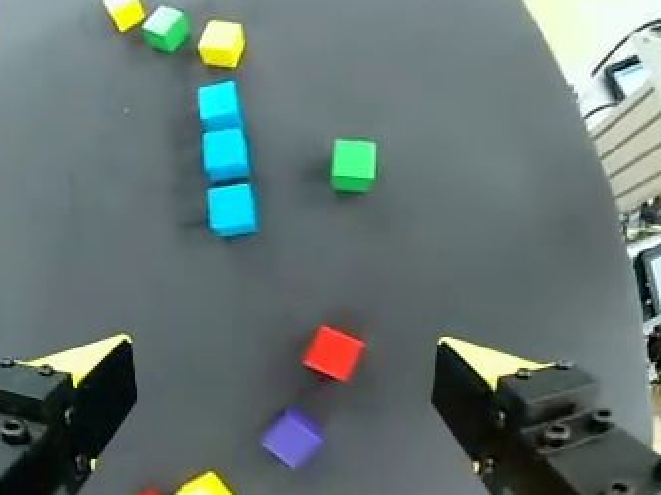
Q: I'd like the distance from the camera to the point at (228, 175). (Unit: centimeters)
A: 31 centimeters
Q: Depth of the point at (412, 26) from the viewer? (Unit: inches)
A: 14 inches
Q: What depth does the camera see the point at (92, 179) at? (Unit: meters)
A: 0.32 meters
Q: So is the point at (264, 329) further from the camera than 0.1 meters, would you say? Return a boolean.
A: true
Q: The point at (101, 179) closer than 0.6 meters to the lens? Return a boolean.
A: true
